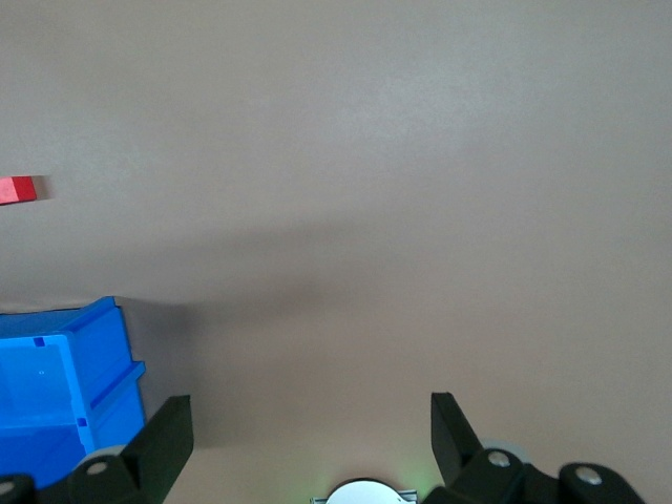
Report the depth value at the surface at (421, 152). I need it in cm. Digits only.
=> 57.0
Which object has the greater depth, the surface at (20, 74) or the surface at (429, 488)?
=> surface at (429, 488)
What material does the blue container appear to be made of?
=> It appears to be plastic.
Depth reading at the surface at (70, 275)? I need it in cm. Digits only.
=> 63.5
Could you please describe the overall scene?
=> The photograph shows a mostly empty, plain greyish-beige surface. A blue container and a small red block are partly visible along the left side, while black gripper parts and a white rounded object appear along the bottom edge. Soft shadows fall across the surface beside the container.
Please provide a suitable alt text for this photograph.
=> A robot gripper's view of a plain surface with a blue bin and a red block near the left edge.
